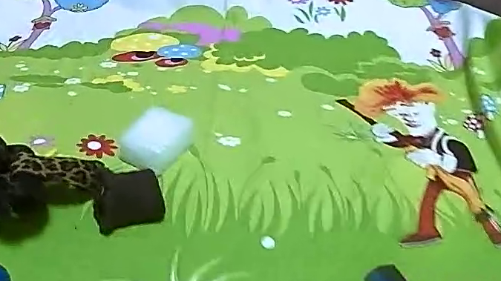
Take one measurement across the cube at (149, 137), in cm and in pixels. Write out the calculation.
Actual size ≈ 5.7 cm
Endpoints: (126, 129), (186, 150)
Size in pixels = √((186 − 126)² + (150 − 129)²) = 64 px
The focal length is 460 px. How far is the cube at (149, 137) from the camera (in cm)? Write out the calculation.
Distance from the camera = focal length × actual size ÷ size in pixels = 460 × 5.7 ÷ 64 = 41.0 cm
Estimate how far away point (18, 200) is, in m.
0.31
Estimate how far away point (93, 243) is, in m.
0.34
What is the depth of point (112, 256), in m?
0.34
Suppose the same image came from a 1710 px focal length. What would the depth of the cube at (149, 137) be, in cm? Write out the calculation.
Distance from the camera = focal length × actual size ÷ size in pixels = 1710 × 5.7 ÷ 64 = 152.3 cm
